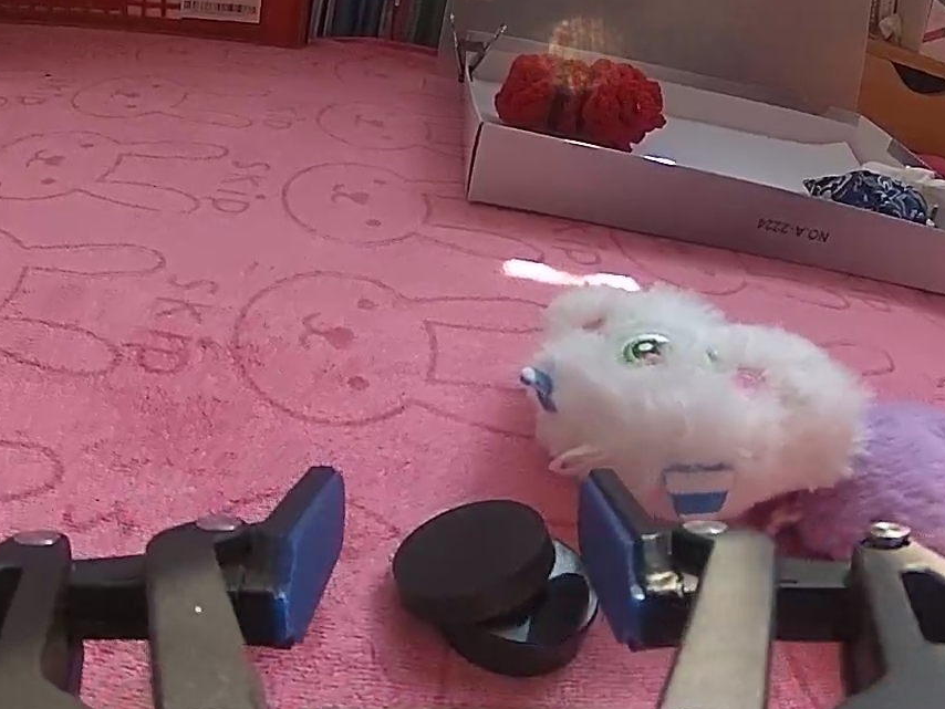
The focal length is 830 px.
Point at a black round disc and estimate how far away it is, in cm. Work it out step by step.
Location: (473, 565)
Edges: (397, 590), (550, 539)
Size in pixels = √((550 − 397)² + (590 − 539)²) = 161 px
True size ≈ 3.2 cm
Distance from the camera = focal length × true size ÷ size in pixels = 830 × 3.2 ÷ 161 = 16.5 cm
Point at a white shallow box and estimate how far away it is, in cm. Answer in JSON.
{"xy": [737, 141], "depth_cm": 53.2}
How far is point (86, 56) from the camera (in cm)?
46.4
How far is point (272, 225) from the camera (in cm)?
30.2
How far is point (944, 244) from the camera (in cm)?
35.6
